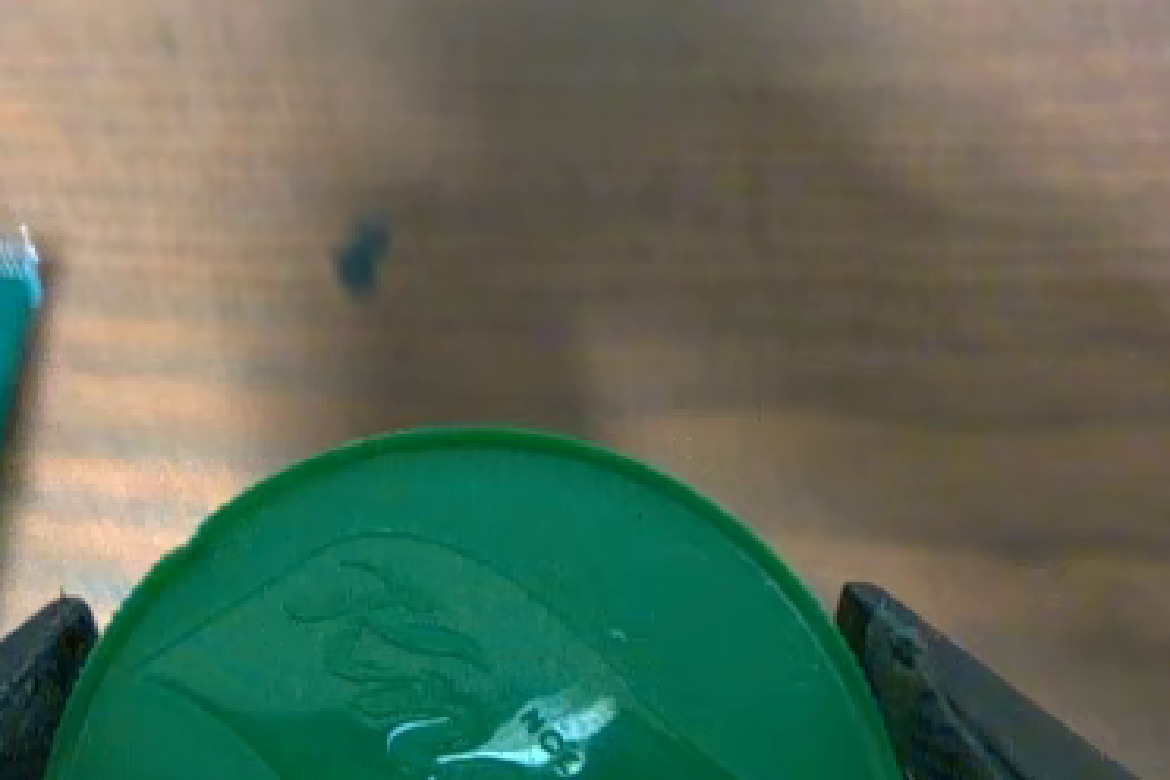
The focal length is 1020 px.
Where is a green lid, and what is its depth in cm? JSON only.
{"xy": [473, 668], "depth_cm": 8.0}
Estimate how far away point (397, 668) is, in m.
0.080
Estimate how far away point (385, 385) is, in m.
0.205
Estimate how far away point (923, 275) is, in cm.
21.6
